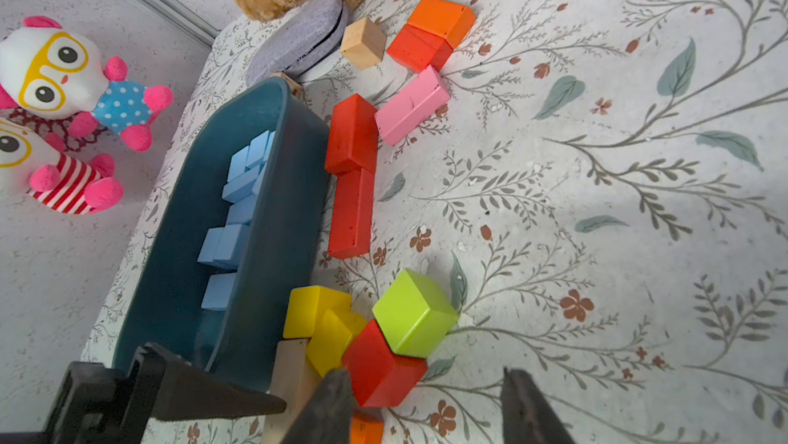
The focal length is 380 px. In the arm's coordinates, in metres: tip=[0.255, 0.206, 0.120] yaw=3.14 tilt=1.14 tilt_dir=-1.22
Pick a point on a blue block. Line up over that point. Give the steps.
Blue block: at (215, 292)
Where the gripper would land: (576, 410)
Gap right in the picture ≈ -0.286 m
Gap up in the picture ≈ 0.087 m
Picture right, in the arm's axes = (cos(yaw), sin(yaw)) = (cos(3.14), sin(3.14)) = (-1.000, 0.002)
Picture up, in the arm's axes = (-sin(yaw), cos(yaw)) = (-0.002, -1.000)
Move = gap right × picture right + gap up × picture up = -0.286 × (-1.000, 0.002) + 0.087 × (-0.002, -1.000) = (0.286, -0.088) m
Target = tip + move = (0.255, 0.206) + (0.286, -0.088) = (0.541, 0.118) m
Distance to move = √(0.286² + (-0.088)²) = 0.299 m
Lined up before the move (within 0.02 m)? 0.299 ≥ 0.02, so no
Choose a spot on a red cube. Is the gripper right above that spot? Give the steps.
Red cube: at (386, 375)
Where the gripper would land: (576, 410)
Gap right in the picture ≈ -0.084 m
Gap up in the picture ≈ 0.015 m
Picture right, in the arm's axes = (cos(yaw), sin(yaw)) = (cos(3.14), sin(3.14)) = (-1.000, 0.002)
Picture up, in the arm's axes = (-sin(yaw), cos(yaw)) = (-0.002, -1.000)
Move = gap right × picture right + gap up × picture up = -0.084 × (-1.000, 0.002) + 0.015 × (-0.002, -1.000) = (0.084, -0.015) m
Target = tip + move = (0.255, 0.206) + (0.084, -0.015) = (0.339, 0.191) m
Distance to move = √(0.084² + (-0.015)²) = 0.085 m
Lined up (within 0.02 m)? 0.085 ≥ 0.02, so no
